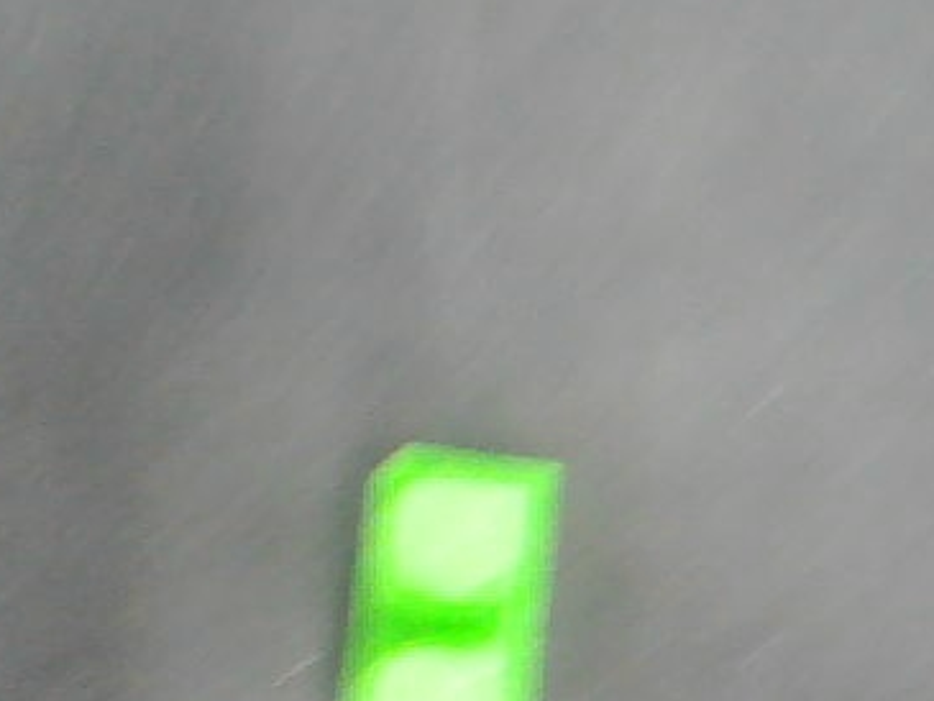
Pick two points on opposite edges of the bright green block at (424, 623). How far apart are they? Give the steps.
Actual size ≈ 4.2 cm
Opposite edges: (349, 615), (547, 638)
Size in pixels = √((547 - 349)² + (638 - 615)²) = 199 px
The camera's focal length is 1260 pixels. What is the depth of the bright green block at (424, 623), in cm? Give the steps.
Distance = focal length × actual size / size in pixels = 1260 × 4.2 / 199 = 26.6 cm
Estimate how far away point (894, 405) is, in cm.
26.8
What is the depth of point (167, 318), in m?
0.27
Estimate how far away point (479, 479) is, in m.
0.25
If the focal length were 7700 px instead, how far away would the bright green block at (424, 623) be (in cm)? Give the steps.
Distance = focal length × actual size / size in pixels = 7700 × 4.2 / 199 = 162.5 cm
